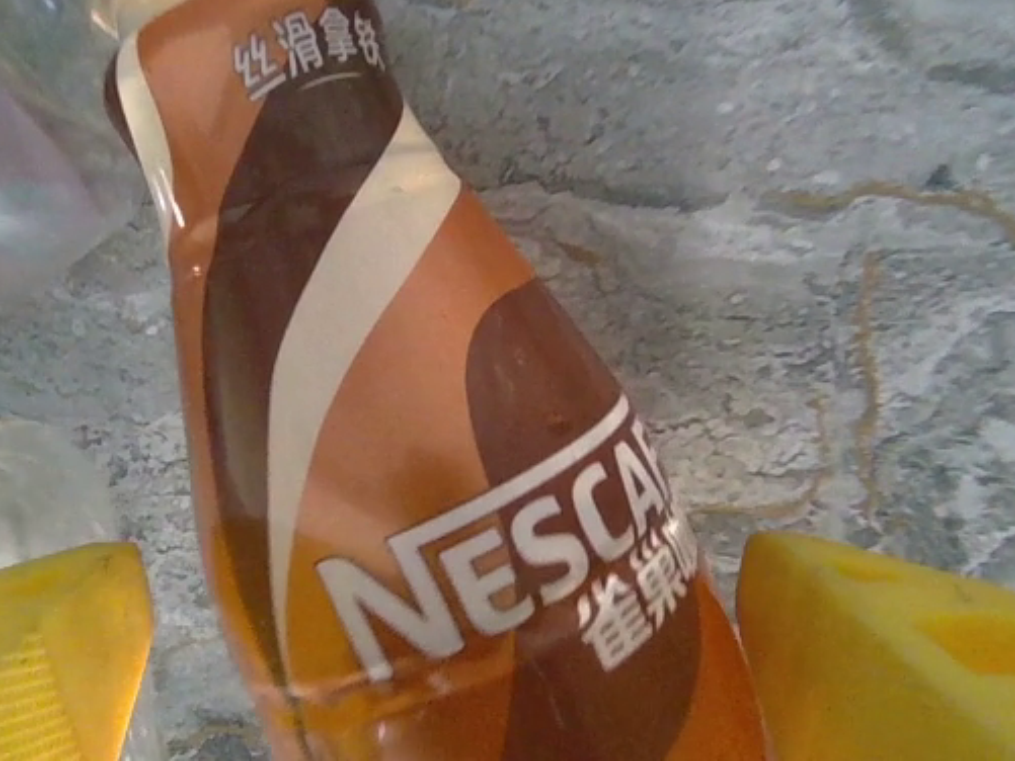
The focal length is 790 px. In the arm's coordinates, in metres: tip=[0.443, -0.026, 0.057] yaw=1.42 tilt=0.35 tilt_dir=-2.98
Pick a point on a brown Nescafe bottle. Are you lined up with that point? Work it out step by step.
Brown Nescafe bottle: at (394, 458)
Spot straight below the gripper: (445, 575)
Gap right in the picture: about -0.002 m
Gap up in the picture: about 0.021 m
Picture right, in the arm's axes = (cos(yaw), sin(yaw)) = (cos(1.42), sin(1.42)) = (0.150, 0.989)
Picture up, in the arm's axes = (-sin(yaw), cos(yaw)) = (-0.989, 0.150)
Move = gap right * picture right + gap up * picture up = -0.002 * (0.150, 0.989) + 0.021 * (-0.989, 0.150) = (-0.021, 0.001) m
Goal = tip + move = (0.443, -0.026) + (-0.021, 0.001) = (0.422, -0.025) m
Distance to move = sqrt((-0.021)^2 + 0.001^2) = 0.021 m
Lined up (within 0.02 m)? 0.021 >= 0.02, so no
